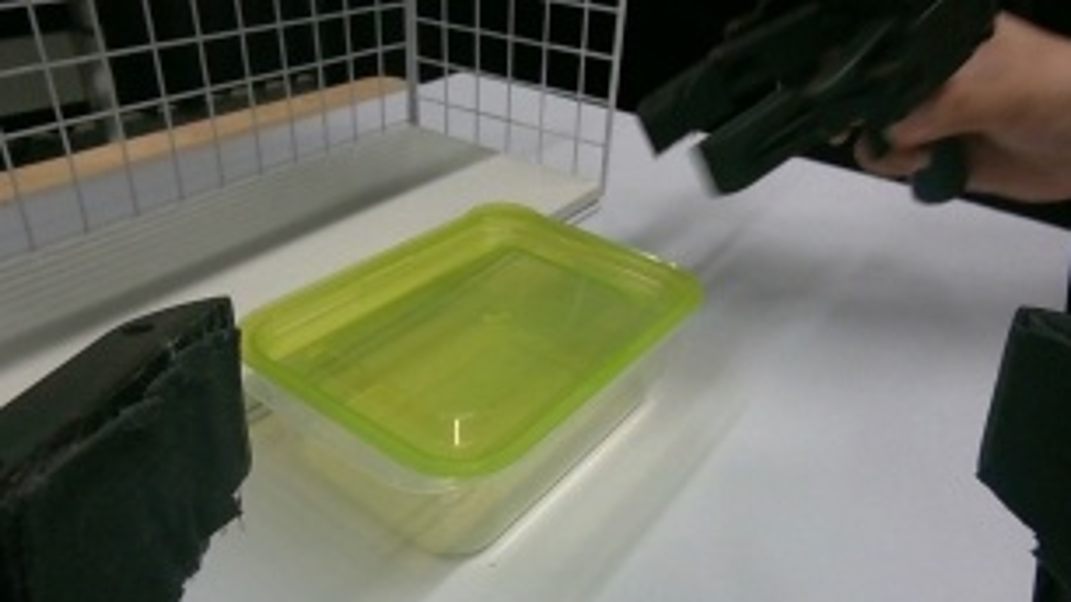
The span of the container from edge to edge is 14.1 cm.
Relative to the camera, the container sits at a depth of 28.7 cm.
